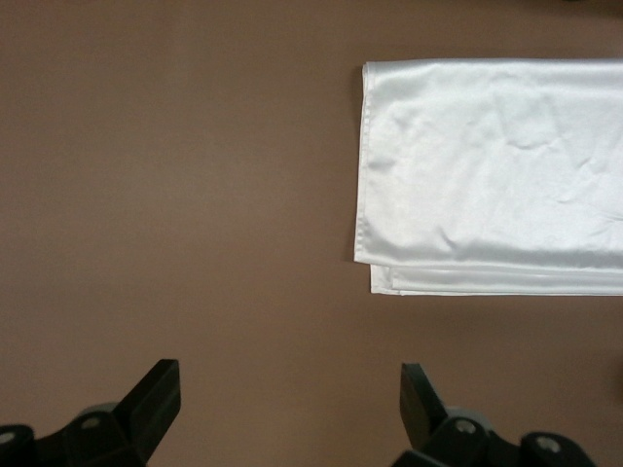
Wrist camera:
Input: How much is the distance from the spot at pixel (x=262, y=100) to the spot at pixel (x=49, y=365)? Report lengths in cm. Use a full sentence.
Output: The direct distance between the spot at pixel (x=262, y=100) and the spot at pixel (x=49, y=365) works out to 56.1 cm.
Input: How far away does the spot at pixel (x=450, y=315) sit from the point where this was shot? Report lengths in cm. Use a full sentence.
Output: The z-distance from the camera to the spot at pixel (x=450, y=315) is 59.5 cm.
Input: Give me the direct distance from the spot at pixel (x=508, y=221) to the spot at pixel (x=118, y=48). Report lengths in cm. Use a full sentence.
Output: The actual distance between the spot at pixel (x=508, y=221) and the spot at pixel (x=118, y=48) is close to 67.5 cm.
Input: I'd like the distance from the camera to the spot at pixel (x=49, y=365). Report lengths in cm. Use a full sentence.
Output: The depth of the spot at pixel (x=49, y=365) is 62.3 cm.
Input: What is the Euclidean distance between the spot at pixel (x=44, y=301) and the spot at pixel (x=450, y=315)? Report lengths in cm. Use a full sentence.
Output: Going straight from the spot at pixel (x=44, y=301) to the spot at pixel (x=450, y=315) covers 66.3 cm.
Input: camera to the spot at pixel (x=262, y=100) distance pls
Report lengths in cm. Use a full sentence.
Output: Looking through the camera, the spot at pixel (x=262, y=100) is about 59.3 cm away.
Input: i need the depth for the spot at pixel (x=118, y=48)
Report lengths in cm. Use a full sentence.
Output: From the look of it, the spot at pixel (x=118, y=48) is 59.9 cm from the camera.
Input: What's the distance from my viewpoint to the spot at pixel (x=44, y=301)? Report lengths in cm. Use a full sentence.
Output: The spot at pixel (x=44, y=301) lies at roughly 61.9 cm from the camera.
